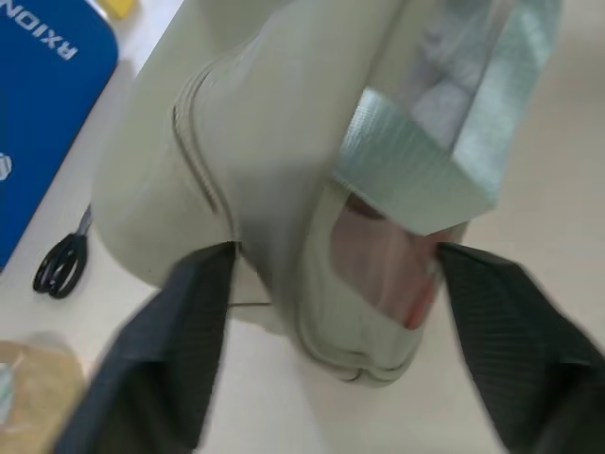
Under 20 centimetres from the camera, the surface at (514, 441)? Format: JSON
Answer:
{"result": true}
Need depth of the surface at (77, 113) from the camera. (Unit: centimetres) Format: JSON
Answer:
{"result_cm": 44.3}
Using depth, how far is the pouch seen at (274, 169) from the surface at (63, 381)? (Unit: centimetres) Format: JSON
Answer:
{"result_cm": 29.9}
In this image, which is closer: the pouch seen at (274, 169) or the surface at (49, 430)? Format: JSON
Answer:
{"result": "pouch seen at (274, 169)"}
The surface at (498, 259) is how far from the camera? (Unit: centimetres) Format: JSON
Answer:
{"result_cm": 8.4}
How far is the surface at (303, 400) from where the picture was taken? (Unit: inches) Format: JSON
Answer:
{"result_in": 8.1}
